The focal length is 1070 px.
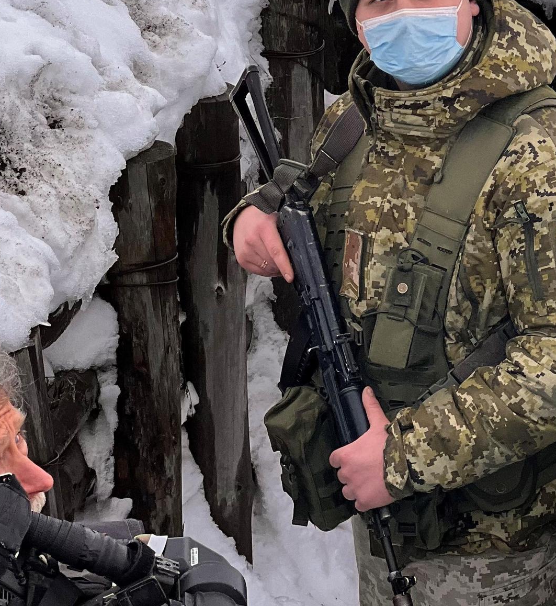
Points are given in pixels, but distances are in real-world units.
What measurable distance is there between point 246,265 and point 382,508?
76 centimetres

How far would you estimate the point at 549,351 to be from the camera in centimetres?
221

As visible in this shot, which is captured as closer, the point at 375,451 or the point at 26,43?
the point at 375,451

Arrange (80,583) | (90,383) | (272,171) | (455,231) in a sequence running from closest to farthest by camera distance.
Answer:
1. (80,583)
2. (455,231)
3. (272,171)
4. (90,383)

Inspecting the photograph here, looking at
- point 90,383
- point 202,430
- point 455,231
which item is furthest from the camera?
point 202,430

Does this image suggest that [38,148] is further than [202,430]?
No

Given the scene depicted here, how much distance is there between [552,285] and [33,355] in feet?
4.06

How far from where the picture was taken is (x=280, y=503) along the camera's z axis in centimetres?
457

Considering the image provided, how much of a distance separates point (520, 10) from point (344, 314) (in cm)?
82

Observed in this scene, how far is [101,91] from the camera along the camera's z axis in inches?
128

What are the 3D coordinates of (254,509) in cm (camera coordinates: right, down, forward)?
(-10, 88, 459)

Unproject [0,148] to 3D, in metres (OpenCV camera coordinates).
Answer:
(-0.76, -0.42, 2.96)

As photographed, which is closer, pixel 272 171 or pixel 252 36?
pixel 272 171

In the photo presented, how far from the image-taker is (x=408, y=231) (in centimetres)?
247

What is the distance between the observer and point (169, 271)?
3.49m

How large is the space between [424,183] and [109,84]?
1.28 metres

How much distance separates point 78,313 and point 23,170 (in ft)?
1.63

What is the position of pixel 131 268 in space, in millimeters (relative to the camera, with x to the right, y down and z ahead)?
(-463, -110, 3393)

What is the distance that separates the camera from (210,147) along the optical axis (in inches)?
150

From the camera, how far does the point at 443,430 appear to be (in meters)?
2.30

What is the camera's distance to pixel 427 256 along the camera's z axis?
2.40 m

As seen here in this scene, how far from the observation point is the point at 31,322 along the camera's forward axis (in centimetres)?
251

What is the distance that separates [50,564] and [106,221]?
1630 mm
